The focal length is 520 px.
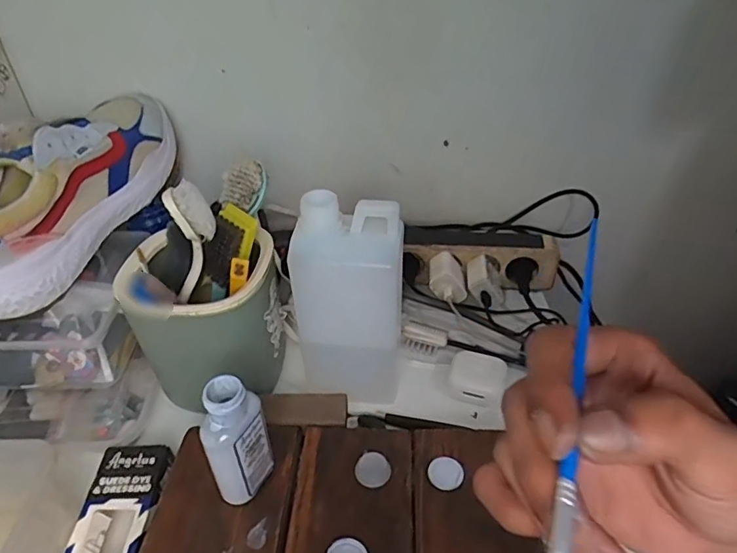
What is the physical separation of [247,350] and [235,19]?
36.7 centimetres

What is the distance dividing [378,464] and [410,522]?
49mm

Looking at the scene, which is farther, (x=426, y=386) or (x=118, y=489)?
(x=426, y=386)

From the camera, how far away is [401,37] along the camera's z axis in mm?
563

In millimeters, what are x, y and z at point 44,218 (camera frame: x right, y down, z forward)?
(-274, -49, 444)

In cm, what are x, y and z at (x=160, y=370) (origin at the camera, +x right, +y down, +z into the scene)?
(-18.6, 8.4, 47.1)

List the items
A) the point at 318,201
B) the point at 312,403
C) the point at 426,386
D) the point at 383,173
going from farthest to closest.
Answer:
the point at 383,173, the point at 426,386, the point at 312,403, the point at 318,201

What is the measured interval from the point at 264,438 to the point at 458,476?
0.15 m

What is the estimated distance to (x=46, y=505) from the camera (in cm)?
38.7

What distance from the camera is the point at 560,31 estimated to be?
38.7 cm

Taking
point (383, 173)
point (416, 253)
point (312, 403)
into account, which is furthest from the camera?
point (383, 173)

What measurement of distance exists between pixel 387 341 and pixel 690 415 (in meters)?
0.30

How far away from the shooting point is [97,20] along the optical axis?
571 millimetres

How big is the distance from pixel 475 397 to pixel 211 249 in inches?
10.93

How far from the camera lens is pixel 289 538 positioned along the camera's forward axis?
1.228 feet

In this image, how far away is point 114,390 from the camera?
0.51 m

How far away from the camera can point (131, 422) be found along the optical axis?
0.48m

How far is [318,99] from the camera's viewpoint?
0.64m

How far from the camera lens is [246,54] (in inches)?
23.64

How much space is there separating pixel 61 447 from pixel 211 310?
0.19 meters

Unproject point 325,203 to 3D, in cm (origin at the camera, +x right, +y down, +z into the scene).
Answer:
(-3.3, -5.6, 40.2)

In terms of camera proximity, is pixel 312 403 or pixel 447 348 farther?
pixel 447 348

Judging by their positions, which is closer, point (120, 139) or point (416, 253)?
point (120, 139)
